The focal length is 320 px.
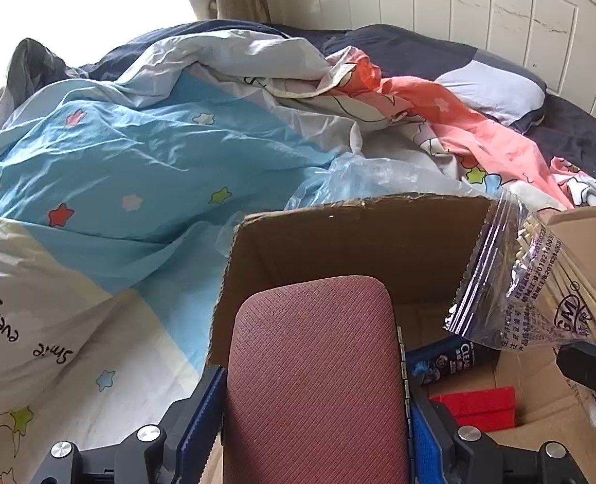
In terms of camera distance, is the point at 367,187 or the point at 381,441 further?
the point at 367,187

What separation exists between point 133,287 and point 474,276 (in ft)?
1.450

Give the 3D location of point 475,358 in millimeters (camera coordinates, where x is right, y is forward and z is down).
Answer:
(175, 259, 109)

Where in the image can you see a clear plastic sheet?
(371, 178)

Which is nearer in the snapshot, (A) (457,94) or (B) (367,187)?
(B) (367,187)

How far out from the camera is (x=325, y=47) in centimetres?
82.8

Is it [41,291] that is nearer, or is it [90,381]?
[41,291]

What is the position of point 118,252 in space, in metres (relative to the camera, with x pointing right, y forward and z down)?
(-0.232, 0.364, 0.006)

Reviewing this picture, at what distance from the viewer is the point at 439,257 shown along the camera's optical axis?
27.4 centimetres

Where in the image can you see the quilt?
(114, 160)

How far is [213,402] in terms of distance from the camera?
0.091 metres

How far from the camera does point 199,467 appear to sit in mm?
70

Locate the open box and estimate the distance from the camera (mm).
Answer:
(361, 241), 264 mm

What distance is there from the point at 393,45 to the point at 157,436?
0.970 meters

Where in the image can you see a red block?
[480,405]

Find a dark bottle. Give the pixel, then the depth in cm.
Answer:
(454, 358), 26.0 cm

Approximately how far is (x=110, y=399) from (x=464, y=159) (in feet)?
2.025

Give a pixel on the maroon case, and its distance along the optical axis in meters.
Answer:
(318, 423), 0.084 meters

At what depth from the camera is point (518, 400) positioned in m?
0.213

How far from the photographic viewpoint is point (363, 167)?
0.398 meters

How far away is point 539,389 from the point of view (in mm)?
184

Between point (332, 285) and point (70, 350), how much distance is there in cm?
42.4

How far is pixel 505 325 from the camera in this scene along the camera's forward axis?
9.5 centimetres
